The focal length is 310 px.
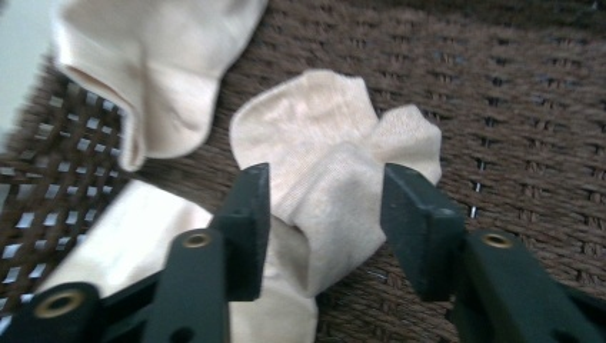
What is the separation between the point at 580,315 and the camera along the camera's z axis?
49 mm

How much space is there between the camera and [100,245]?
14.3 centimetres

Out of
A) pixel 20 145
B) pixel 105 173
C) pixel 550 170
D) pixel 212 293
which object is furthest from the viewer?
pixel 105 173

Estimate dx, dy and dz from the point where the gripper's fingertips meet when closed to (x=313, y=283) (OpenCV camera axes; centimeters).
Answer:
(-0.4, 4.0, 2.0)

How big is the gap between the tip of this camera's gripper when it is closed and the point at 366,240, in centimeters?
2.7

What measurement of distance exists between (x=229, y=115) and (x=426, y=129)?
10.7 centimetres

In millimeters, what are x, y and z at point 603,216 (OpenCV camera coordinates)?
(132, 19, 134)

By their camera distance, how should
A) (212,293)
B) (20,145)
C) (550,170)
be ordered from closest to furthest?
(212,293)
(20,145)
(550,170)

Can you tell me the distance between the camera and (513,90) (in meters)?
0.153

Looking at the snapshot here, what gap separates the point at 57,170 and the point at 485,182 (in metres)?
0.198

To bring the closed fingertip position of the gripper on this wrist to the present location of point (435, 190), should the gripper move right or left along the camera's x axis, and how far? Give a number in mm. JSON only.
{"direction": "right", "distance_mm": 26}

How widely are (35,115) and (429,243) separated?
15.1 cm

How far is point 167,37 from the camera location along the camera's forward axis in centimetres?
15.5

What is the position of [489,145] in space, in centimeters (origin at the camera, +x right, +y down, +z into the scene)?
(9.2, -1.3, 15.2)

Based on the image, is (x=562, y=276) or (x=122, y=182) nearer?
(x=562, y=276)

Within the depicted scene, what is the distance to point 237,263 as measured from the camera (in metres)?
0.074

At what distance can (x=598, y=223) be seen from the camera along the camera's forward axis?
13.5 centimetres

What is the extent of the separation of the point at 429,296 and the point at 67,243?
6.59 inches

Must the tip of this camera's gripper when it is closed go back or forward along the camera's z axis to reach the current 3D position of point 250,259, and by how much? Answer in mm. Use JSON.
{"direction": "back", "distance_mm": 38}

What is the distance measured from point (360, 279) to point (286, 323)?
0.040 meters

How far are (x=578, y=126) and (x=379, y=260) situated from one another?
0.112 m

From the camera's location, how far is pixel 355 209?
11.7 cm

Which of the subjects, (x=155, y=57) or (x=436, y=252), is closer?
(x=436, y=252)

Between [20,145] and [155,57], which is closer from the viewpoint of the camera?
[20,145]

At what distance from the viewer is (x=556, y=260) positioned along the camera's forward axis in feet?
0.442

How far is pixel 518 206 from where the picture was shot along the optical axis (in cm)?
14.2

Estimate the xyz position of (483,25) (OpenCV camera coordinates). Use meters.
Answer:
(0.097, -0.078, 0.163)
